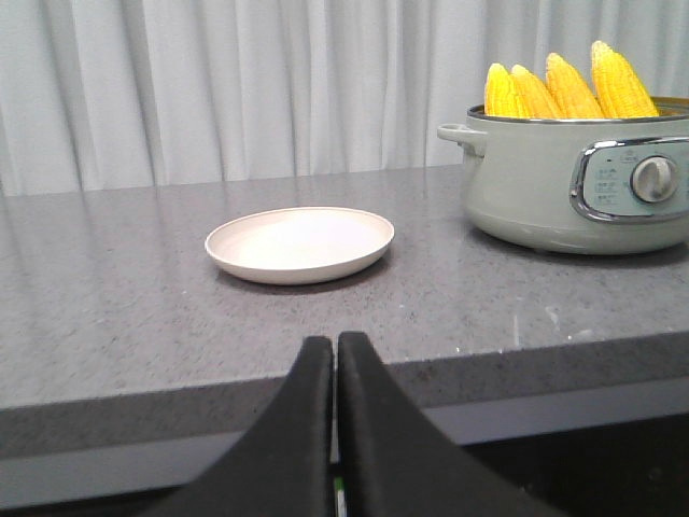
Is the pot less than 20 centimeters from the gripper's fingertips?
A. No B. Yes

A

